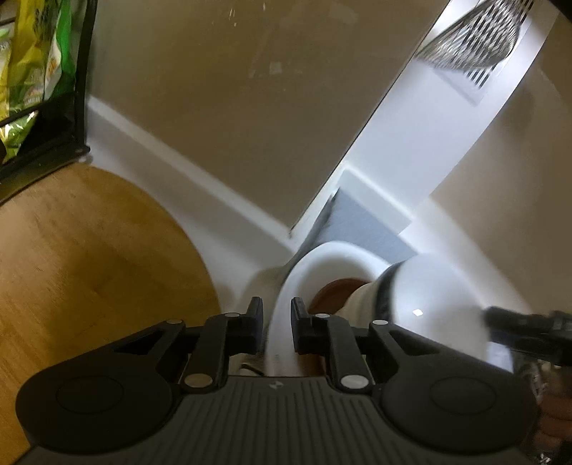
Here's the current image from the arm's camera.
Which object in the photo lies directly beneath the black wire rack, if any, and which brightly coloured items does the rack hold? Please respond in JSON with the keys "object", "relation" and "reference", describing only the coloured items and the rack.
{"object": "yellow and green packets", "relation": "in", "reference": "black wire rack"}
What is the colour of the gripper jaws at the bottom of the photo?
The gripper jaws are black.
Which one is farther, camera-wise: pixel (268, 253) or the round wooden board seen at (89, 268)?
Pixel (268, 253).
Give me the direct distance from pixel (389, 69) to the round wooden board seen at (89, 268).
0.249 meters.
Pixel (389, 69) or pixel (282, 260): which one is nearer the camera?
Pixel (389, 69).
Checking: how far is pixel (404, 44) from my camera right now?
0.114 meters.
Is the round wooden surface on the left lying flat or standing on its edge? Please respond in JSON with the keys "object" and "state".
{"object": "round wooden surface", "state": "lying flat"}
